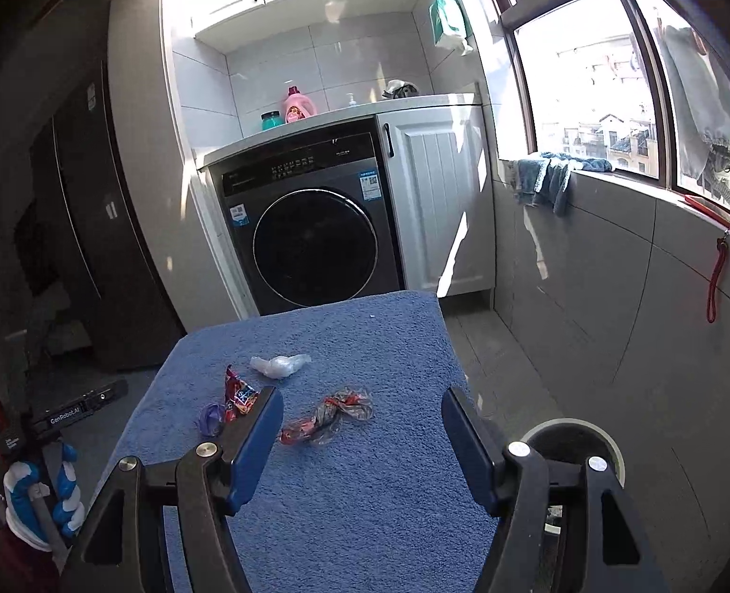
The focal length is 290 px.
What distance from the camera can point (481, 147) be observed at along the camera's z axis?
37.31 inches

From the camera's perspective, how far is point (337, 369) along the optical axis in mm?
434

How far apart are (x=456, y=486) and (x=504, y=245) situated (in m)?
1.012

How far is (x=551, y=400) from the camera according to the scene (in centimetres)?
77.8

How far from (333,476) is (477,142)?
1124 mm

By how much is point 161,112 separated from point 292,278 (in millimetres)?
886

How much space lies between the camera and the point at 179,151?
822mm

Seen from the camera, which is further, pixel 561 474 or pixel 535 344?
pixel 535 344

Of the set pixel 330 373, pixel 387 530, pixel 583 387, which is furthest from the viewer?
pixel 583 387

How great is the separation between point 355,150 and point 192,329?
3.430 feet

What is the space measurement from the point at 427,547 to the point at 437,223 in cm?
106.6

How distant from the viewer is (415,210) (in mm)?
1071

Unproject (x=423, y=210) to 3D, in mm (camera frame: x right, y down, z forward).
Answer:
(221, -329, 1072)

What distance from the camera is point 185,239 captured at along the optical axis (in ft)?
3.239

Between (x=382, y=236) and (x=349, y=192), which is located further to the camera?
(x=382, y=236)

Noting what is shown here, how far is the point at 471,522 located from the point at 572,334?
2.216 ft

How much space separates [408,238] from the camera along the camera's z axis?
1122 mm

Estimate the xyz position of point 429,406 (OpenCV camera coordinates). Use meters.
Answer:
(0.080, 0.134, 0.335)

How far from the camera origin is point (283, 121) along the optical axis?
1.348m

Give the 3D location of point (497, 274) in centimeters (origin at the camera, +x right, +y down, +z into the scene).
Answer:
(57.6, -10.1, 118.7)

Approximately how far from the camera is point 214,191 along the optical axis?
3.298 ft

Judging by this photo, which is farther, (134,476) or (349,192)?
(349,192)

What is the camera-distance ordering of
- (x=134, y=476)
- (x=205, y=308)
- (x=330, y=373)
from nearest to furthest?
(x=134, y=476)
(x=330, y=373)
(x=205, y=308)
